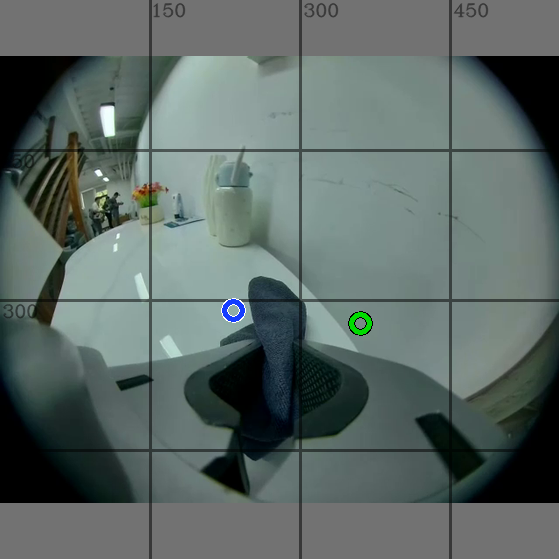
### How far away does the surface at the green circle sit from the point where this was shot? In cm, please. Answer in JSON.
{"value_cm": 29.4}

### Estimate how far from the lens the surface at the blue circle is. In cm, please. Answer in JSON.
{"value_cm": 16.0}

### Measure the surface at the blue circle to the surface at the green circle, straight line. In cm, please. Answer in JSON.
{"value_cm": 30.4}

